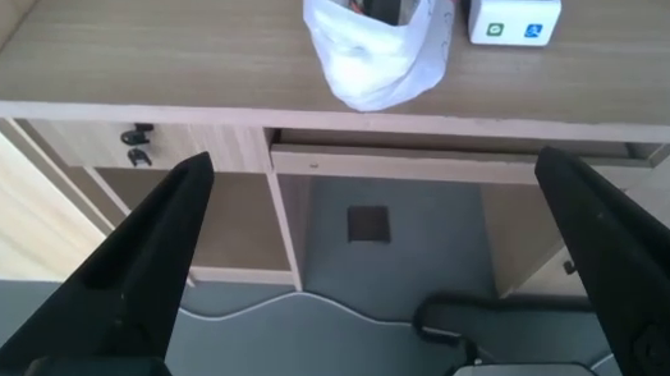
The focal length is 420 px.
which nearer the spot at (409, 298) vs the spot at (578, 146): spot at (578, 146)
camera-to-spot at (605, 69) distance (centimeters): 48
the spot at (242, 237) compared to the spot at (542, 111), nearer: spot at (542, 111)
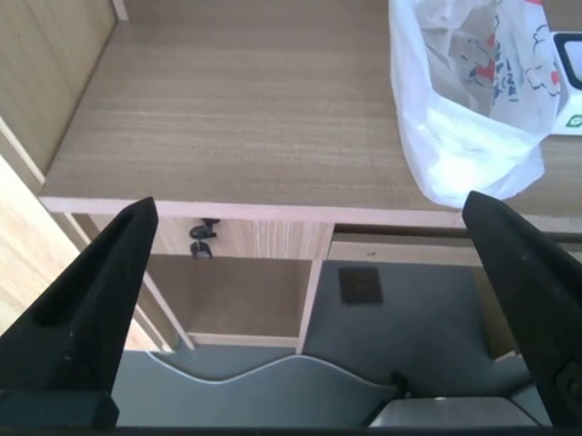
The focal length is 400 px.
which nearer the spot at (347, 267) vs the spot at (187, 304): spot at (187, 304)
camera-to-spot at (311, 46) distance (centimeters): 54
